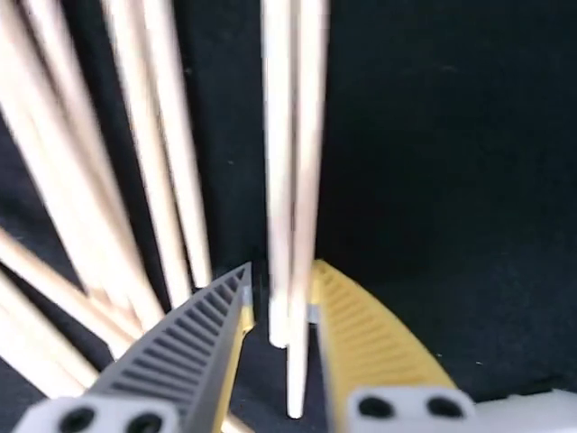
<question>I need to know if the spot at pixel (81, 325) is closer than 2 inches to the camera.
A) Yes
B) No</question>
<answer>B</answer>
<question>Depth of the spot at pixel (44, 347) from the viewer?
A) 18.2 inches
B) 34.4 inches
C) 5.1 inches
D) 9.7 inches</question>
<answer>C</answer>
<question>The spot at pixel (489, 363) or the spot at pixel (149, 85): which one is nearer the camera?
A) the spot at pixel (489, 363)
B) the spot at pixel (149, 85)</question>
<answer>B</answer>
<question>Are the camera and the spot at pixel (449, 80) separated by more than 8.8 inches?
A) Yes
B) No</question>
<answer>B</answer>
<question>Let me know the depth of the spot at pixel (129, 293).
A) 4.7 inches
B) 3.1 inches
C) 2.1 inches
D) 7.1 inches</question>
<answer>A</answer>
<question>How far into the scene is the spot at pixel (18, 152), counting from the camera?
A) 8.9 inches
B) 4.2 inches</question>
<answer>B</answer>
